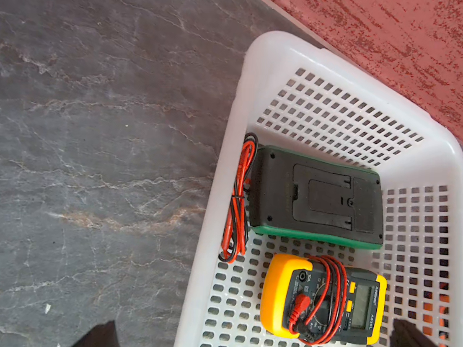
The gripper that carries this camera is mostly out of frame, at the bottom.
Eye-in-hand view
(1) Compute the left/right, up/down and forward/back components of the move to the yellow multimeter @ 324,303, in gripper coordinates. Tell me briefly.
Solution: Shift 0.065 metres right, 0.121 metres down and 0.115 metres forward.
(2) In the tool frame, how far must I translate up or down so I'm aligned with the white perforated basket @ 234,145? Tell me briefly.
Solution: Shift 0.021 metres up.
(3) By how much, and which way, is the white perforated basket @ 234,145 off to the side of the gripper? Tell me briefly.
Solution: About 0.011 metres left, I think.
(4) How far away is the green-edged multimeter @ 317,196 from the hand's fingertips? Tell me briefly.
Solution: Estimated at 0.204 metres.
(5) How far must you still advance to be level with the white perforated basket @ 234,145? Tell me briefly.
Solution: Looks like 0.113 metres.
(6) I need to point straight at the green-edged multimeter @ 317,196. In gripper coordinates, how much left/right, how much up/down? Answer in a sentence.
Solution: It's 0.067 metres right and 0.058 metres down in the gripper's frame.
